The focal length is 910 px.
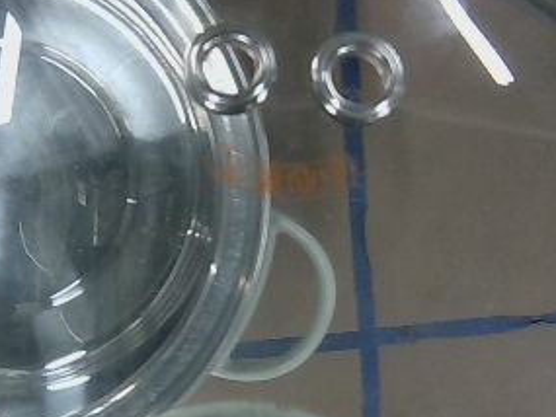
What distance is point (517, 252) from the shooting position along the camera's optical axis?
503 millimetres

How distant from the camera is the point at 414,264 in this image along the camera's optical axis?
49.6 cm

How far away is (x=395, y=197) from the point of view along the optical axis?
0.490m

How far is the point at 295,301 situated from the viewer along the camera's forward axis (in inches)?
19.29

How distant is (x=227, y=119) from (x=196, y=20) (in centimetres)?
4.1

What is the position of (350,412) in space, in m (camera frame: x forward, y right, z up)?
(0.501, 0.040, -0.112)

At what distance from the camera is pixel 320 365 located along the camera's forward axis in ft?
1.627

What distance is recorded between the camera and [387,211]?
0.491 metres

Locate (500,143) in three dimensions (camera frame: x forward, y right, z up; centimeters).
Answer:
(48.5, 11.3, 3.3)

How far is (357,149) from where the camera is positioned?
485mm

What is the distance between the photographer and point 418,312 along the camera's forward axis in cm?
50.0

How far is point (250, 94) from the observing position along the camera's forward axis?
0.324 meters

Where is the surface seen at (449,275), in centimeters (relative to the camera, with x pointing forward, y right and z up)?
(50.0, 9.1, -3.6)
